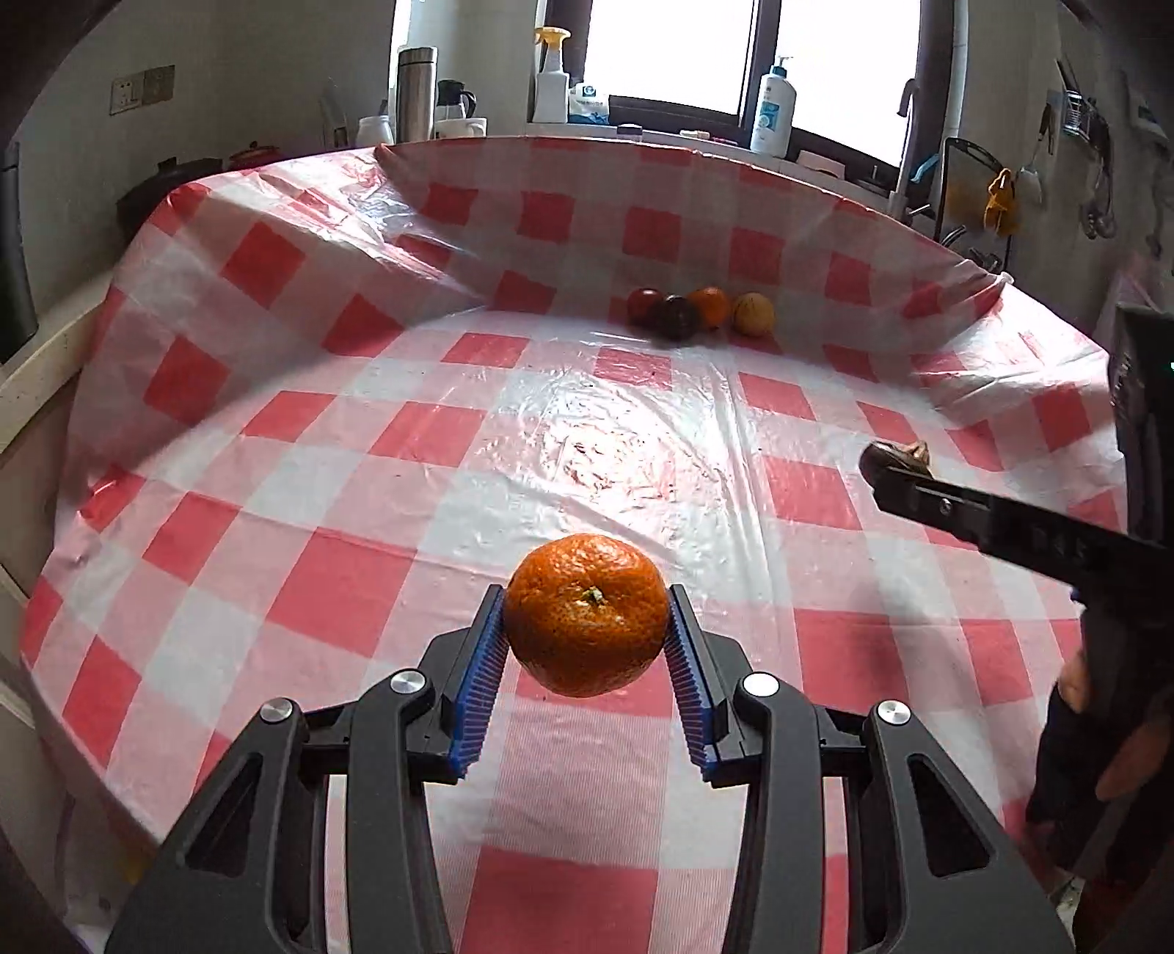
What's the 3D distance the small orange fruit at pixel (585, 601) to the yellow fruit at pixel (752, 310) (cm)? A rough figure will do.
approx. 39 cm
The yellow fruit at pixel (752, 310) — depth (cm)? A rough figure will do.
approx. 39 cm
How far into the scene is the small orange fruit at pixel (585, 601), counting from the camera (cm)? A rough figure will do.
approx. 10 cm
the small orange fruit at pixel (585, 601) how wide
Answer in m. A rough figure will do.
approx. 0.04 m
